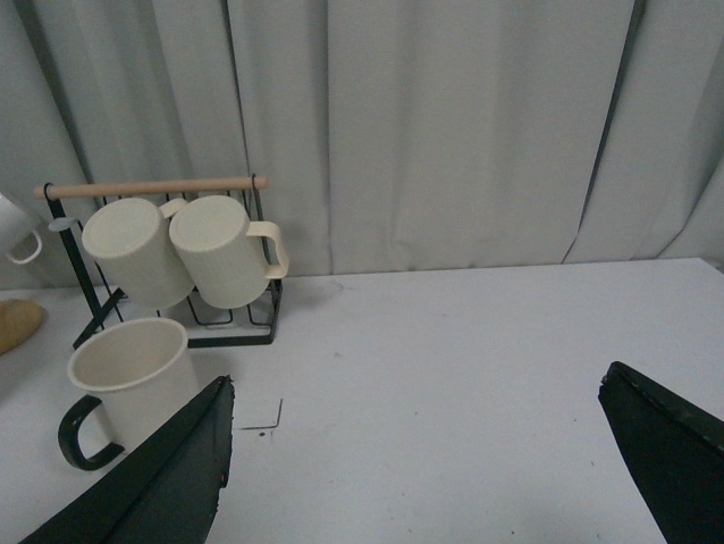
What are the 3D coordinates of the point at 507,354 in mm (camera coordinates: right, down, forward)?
(161, 92, 497)

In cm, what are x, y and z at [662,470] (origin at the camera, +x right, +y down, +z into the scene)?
(5.5, 3.7, 8.2)

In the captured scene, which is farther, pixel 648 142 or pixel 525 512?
pixel 648 142

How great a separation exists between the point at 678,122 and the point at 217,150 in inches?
21.04

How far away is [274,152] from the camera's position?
0.526 metres

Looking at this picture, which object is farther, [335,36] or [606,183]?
[606,183]

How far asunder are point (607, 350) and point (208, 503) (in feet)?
1.694

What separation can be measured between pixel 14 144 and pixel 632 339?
0.738 metres

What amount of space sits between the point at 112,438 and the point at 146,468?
0.366 metres

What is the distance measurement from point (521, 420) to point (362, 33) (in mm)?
409

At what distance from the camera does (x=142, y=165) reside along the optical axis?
0.520 m

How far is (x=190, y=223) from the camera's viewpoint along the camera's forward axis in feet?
1.416

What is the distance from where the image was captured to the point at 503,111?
51.3cm

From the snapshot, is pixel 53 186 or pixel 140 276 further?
pixel 53 186

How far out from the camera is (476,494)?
0.354m

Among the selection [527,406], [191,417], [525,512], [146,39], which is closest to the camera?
[191,417]

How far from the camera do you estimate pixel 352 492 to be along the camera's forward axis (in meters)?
0.359

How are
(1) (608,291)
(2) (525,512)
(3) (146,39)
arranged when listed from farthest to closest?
(1) (608,291) > (3) (146,39) > (2) (525,512)

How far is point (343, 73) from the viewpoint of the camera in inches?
18.78

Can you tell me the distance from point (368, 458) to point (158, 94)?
0.432 meters

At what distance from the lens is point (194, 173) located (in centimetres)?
53.4

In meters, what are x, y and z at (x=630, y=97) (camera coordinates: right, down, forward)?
(0.302, -0.197, 0.505)

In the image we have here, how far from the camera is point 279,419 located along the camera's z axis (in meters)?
0.425
